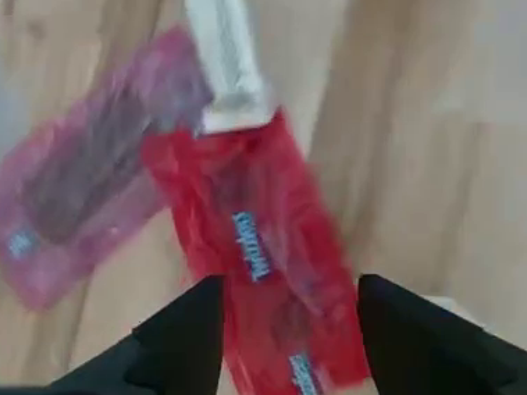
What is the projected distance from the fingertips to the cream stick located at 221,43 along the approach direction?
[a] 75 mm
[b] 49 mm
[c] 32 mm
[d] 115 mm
[a]
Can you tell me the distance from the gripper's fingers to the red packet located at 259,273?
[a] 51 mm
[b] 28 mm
[a]
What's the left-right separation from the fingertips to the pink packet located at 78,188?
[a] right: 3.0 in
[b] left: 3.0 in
[b]
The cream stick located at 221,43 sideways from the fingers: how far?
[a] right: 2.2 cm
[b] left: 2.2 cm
[b]
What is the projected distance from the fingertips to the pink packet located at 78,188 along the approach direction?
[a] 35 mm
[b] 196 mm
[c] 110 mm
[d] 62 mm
[d]
